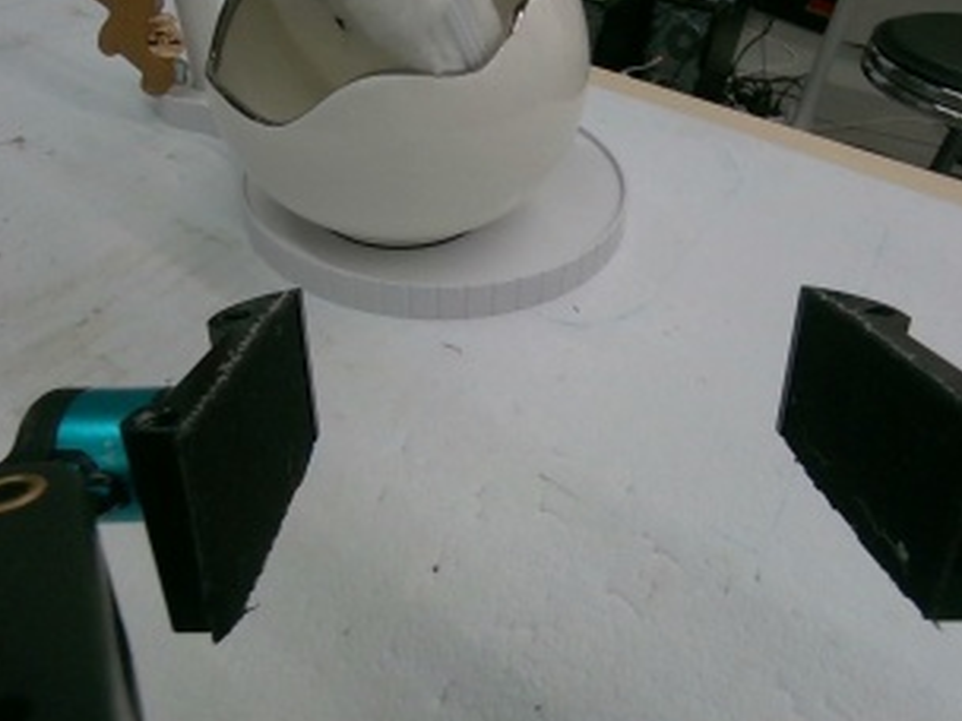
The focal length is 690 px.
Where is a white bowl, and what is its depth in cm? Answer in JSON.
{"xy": [397, 156], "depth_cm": 20.6}
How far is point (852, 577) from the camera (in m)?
0.189
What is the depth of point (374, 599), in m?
0.176
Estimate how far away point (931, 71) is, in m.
0.816
